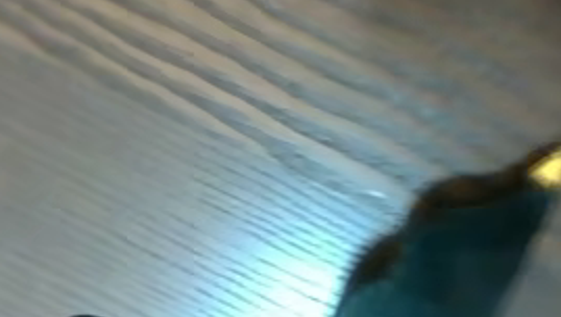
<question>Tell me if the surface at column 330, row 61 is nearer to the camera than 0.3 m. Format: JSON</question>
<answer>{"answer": true}</answer>
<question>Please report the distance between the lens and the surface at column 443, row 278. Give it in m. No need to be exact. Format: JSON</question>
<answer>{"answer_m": 0.20}</answer>
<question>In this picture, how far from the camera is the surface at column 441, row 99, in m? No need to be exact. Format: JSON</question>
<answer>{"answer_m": 0.21}</answer>
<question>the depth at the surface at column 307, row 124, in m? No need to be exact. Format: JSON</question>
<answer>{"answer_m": 0.22}</answer>
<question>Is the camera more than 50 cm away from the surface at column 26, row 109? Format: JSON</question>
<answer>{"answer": false}</answer>
